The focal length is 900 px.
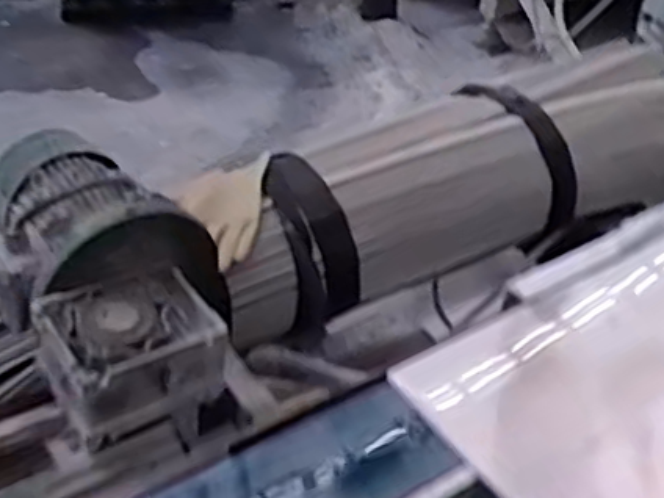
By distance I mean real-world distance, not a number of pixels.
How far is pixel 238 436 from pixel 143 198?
25.1cm

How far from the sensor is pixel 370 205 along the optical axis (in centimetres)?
114.6

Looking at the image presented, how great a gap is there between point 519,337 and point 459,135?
399mm

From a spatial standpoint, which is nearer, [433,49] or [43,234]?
[43,234]

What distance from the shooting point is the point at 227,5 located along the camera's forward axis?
1999 mm

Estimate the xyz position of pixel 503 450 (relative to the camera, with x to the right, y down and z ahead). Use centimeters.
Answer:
(15.5, 18.2, 80.9)

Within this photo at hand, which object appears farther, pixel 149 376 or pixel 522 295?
pixel 522 295

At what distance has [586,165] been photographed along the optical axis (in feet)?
4.258

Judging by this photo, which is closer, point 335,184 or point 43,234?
point 43,234

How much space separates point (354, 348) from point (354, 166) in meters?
0.326

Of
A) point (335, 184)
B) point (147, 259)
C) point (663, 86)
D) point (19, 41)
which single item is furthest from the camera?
point (19, 41)

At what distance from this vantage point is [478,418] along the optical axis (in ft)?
2.729

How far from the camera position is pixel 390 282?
118.3 centimetres

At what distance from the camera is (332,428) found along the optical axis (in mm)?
815

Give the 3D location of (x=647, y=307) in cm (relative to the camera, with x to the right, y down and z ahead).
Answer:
(34.9, 6.5, 98.5)

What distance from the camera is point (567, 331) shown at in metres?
0.939

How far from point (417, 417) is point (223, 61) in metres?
1.445

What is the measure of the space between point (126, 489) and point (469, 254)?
24.14 inches

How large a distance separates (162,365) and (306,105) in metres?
1.471

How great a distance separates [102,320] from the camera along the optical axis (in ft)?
2.487

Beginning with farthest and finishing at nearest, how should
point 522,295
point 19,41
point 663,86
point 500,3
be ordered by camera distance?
point 500,3 > point 19,41 > point 663,86 > point 522,295

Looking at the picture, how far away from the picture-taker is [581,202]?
1.304m

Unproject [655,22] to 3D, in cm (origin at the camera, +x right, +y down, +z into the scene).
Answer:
(75.8, -53.1, 208.5)
